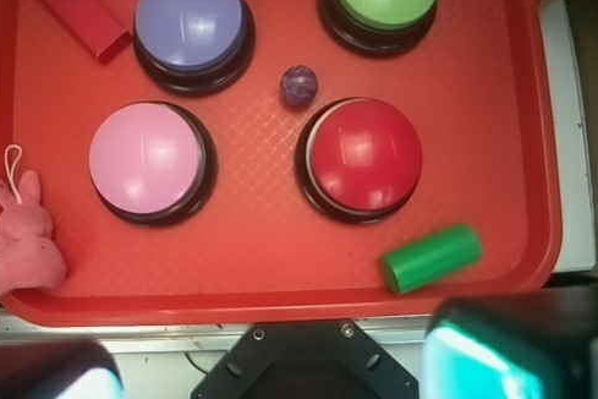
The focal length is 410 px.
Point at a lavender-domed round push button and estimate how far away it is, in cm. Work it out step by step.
Position in the image: (195, 23)
Edge pixels: (135, 31), (252, 31)
Apparent size = 252 - 135 = 117 px
Real size: about 7.8 cm
Distance from the camera = focal length * real size / apparent size = 410 * 7.8 / 117 = 27.3 cm
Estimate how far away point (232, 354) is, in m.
0.267
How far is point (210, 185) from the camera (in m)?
0.275
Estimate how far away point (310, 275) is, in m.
0.282
